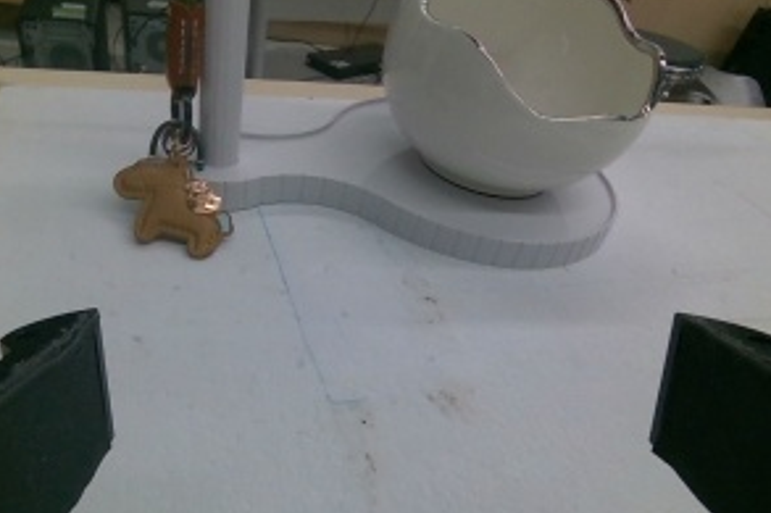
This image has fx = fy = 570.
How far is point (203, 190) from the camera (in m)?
0.260
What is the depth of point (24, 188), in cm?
26.4
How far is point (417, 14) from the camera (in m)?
0.259
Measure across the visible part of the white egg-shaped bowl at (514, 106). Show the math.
True size ≈ 12.8 cm
Edge pixels: (388, 92), (659, 92)
Size in the image = 659 - 388 = 271 px
